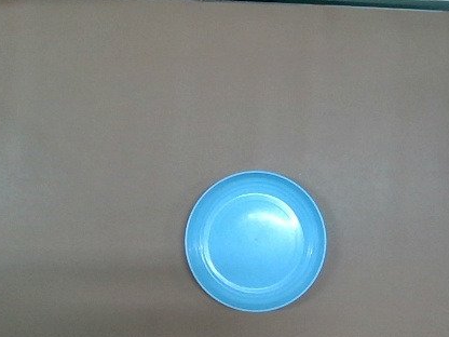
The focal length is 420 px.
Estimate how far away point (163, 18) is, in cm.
60.9
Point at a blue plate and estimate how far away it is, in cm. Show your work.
Position in the image: (256, 233)
Endpoints: (185, 241), (325, 241)
Size in pixels = 325 - 185 = 140 px
Actual size ≈ 19.7 cm
Depth = focal length × actual size / size in pixels = 420 × 19.7 / 140 = 59.1 cm
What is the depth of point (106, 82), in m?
0.607
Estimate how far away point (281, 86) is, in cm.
61.0
